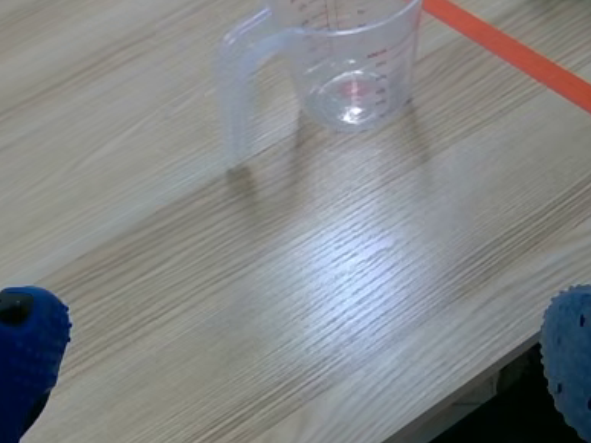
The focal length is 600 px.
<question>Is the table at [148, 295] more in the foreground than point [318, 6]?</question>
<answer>yes</answer>
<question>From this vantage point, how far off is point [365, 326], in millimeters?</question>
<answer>approx. 315 millimeters</answer>
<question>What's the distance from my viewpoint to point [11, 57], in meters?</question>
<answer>approx. 0.520 meters</answer>
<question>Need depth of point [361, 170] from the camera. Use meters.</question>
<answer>approx. 0.384 meters</answer>
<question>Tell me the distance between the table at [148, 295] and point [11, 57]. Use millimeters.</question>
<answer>approx. 301 millimeters</answer>
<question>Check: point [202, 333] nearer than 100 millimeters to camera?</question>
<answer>no</answer>
